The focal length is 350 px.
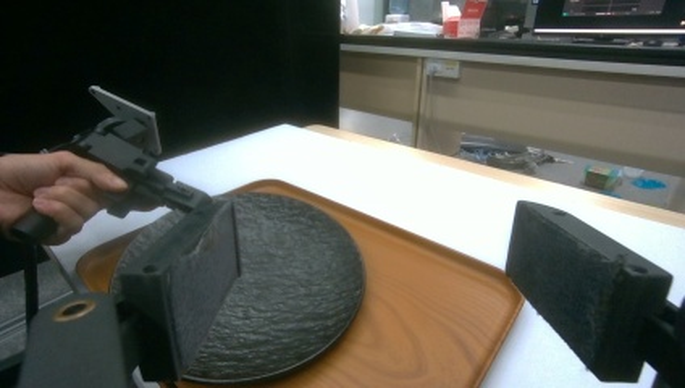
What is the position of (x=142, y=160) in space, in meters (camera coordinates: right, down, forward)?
(-0.195, -0.032, 0.342)

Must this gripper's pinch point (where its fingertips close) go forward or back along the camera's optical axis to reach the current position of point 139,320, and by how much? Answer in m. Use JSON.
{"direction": "back", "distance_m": 0.049}

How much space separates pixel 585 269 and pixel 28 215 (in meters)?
0.39

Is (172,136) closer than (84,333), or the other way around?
(84,333)

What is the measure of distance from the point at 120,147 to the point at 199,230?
323mm

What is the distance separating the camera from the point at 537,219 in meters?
0.09

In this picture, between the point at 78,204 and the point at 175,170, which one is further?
the point at 175,170

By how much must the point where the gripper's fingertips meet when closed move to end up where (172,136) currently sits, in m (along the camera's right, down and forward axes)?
(-0.379, -0.131, 0.650)

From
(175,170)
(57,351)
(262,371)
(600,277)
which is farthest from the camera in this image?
(175,170)

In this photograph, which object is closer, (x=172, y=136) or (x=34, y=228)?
(x=34, y=228)

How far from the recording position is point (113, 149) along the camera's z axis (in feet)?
1.09

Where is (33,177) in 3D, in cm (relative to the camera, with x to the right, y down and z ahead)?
(-26.6, -1.4, 30.1)

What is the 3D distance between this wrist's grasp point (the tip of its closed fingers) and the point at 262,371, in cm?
19.7

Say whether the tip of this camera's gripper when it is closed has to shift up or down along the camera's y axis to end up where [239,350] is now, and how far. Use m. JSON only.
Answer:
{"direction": "down", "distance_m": 0.113}

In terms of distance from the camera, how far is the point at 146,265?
0.06 m

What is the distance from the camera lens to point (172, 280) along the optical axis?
0.06 m

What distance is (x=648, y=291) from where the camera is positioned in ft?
0.21

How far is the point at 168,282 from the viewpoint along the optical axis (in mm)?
63

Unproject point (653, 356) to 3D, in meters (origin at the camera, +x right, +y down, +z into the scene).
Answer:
(0.060, 0.031, 0.067)

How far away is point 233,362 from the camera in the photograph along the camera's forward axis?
0.26 metres

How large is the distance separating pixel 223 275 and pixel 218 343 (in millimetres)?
221

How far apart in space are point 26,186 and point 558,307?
392 millimetres

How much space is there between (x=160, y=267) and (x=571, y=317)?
0.287ft

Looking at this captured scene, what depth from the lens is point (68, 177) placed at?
31.5cm

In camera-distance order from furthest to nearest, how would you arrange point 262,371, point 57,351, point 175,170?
point 175,170
point 262,371
point 57,351

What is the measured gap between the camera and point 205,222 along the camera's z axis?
8.0 centimetres
